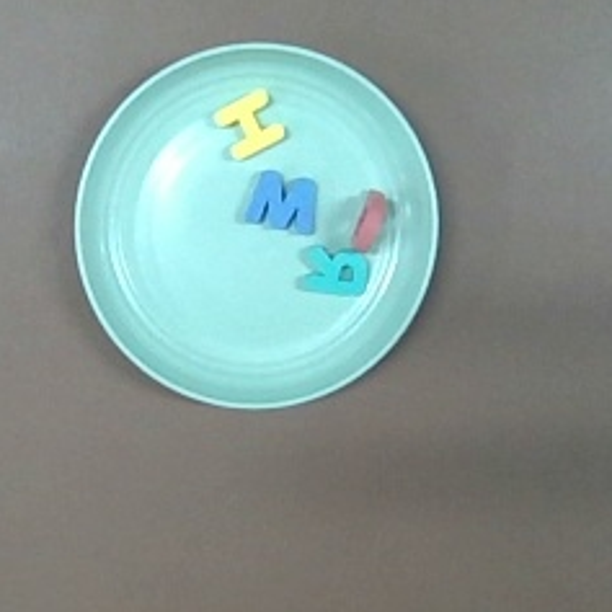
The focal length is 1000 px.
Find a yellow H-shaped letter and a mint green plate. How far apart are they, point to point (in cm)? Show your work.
Yellow H-shaped letter: at (244, 109), depth: about 55.7 cm
Mint green plate: at (192, 287), depth: about 58.0 cm
Difference in the image plane: about 10.1 cm
Depth difference = 58.0 - 55.7 = 2.3 cm
Straight-line distance = sqrt(difference in the image plane^2 + depth difference^2) = sqrt(10.1^2 + 2.3^2) = 10.4 cm
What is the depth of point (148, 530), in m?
0.61
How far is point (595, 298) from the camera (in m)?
0.58
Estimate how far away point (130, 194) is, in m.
0.57
